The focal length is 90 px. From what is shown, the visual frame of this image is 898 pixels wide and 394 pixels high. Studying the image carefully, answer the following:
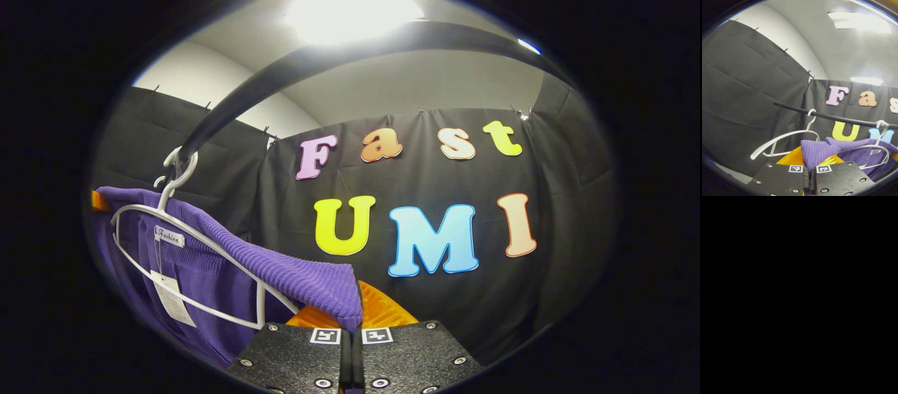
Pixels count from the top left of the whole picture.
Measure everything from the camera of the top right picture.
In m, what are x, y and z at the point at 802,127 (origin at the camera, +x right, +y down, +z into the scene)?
(0.019, 0.383, 0.943)

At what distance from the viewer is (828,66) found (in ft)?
7.762

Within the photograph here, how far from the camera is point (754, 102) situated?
2.490ft

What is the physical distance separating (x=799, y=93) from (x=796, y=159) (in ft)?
3.688

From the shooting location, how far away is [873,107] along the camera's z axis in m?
0.680

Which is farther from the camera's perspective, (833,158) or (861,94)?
(861,94)

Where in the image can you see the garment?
(839, 148)

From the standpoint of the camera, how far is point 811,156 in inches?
3.16

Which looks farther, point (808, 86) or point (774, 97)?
point (808, 86)

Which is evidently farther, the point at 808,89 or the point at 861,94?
the point at 808,89

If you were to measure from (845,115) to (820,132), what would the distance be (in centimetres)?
34.7

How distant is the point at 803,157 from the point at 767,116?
84.3 cm

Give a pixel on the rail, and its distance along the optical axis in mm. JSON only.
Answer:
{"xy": [850, 120], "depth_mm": 248}

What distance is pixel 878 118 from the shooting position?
59.0 centimetres

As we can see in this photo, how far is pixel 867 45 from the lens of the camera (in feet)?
3.595

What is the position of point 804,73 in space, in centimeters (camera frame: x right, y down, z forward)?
(7.6, -45.4, 135.8)

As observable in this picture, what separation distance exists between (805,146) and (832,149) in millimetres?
38

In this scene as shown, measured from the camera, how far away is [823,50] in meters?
1.875

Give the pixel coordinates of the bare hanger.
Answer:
(785,139)

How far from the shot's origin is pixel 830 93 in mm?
1073
